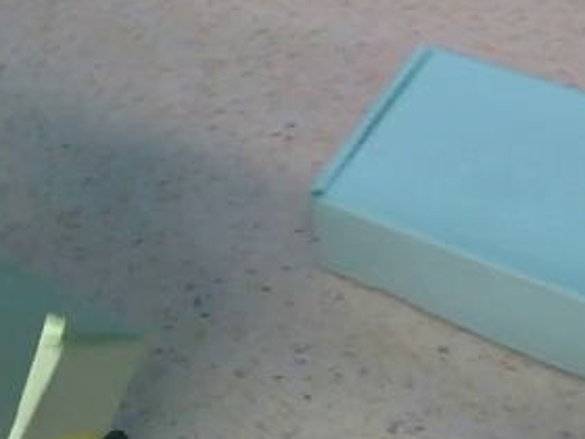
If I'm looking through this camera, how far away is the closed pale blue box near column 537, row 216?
11.7 in
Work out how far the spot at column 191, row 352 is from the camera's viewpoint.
13.1 in
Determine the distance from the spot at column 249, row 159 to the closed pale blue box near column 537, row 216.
5.9 in
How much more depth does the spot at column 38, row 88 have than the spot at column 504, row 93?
4.3 in
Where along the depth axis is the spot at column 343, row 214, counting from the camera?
12.4 in
